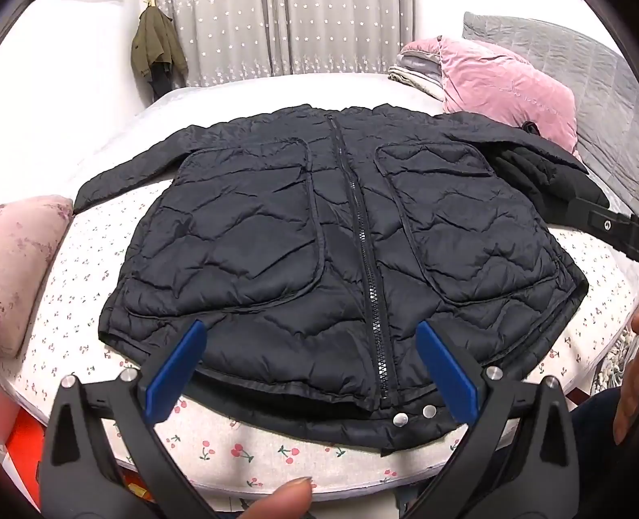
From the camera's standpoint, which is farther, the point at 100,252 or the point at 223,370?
the point at 100,252

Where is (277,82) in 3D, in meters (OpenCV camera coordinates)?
(-0.222, -0.956, 1.079)

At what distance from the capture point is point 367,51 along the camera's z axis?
1.952m

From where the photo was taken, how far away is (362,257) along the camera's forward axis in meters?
0.244

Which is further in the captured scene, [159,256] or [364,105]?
[364,105]

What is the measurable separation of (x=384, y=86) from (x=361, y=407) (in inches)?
51.96

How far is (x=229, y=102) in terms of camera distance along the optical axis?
834 millimetres

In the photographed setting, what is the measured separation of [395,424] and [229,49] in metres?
2.942

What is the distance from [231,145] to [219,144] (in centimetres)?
5.5

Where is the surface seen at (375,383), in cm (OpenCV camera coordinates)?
(4.3, 9.3, 16.6)

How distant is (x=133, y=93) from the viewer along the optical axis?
148.9 centimetres

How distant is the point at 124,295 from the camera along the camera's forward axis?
0.221 m

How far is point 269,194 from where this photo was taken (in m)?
0.305

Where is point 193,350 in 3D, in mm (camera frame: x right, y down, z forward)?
(-54, 39, 91)

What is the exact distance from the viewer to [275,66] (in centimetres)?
197.3

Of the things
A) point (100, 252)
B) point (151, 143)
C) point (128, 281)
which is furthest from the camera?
point (151, 143)

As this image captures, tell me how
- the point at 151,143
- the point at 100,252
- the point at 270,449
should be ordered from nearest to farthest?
the point at 270,449 → the point at 100,252 → the point at 151,143

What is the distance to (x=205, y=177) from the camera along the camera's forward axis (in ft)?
1.151

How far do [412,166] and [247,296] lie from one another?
0.322 meters

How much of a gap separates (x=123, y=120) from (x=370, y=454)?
2672 millimetres

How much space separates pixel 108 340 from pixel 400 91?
4.333 feet

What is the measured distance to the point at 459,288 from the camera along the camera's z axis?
0.218 m

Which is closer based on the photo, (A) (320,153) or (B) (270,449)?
(B) (270,449)
